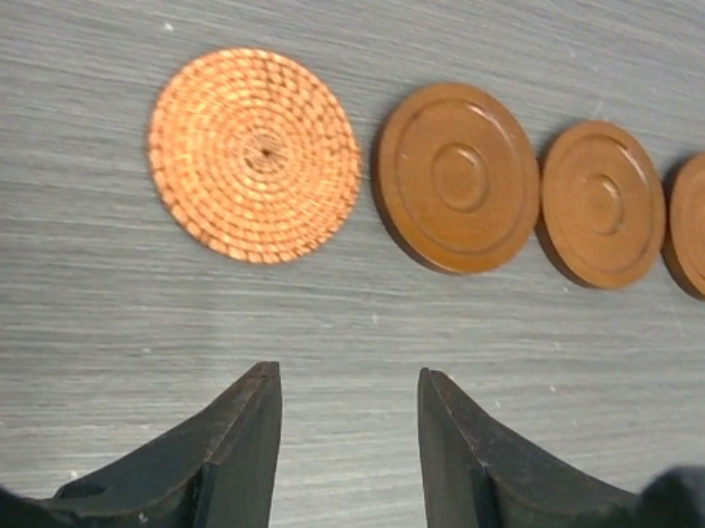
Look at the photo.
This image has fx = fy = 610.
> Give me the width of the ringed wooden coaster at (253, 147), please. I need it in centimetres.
11
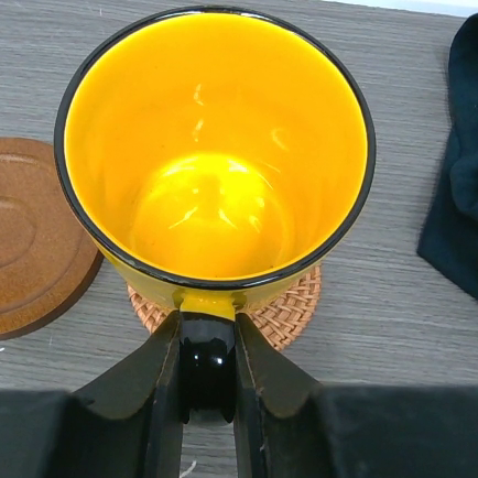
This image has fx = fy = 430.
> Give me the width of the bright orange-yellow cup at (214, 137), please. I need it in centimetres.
8
